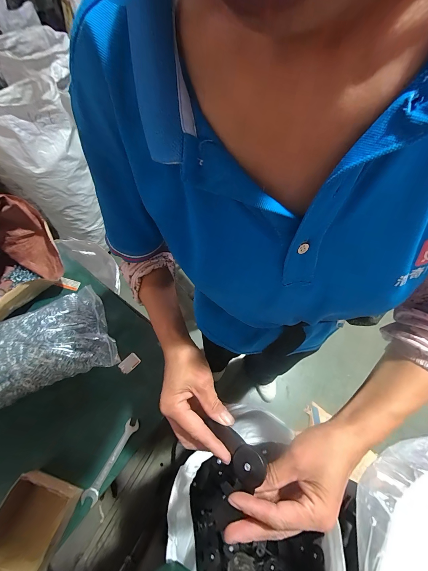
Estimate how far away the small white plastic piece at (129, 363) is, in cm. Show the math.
Edges: (120, 371), (137, 356)
Actual span across the view: about 4.9 cm
Span in pixels = sqrt((137 - 120)^2 + (371 - 356)^2) = 23 px
Focal length: about 230 px
Distance = focal length * actual span / span in pixels = 230 * 4.9 / 23 = 49.0 cm
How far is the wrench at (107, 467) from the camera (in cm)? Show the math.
Edges: (133, 420), (82, 505)
Actual span across the view: about 18.0 cm
Span in pixels = sqrt((133 - 82)^2 + (505 - 420)^2) = 99 px
Distance = focal length * actual span / span in pixels = 230 * 18.0 / 99 = 41.8 cm
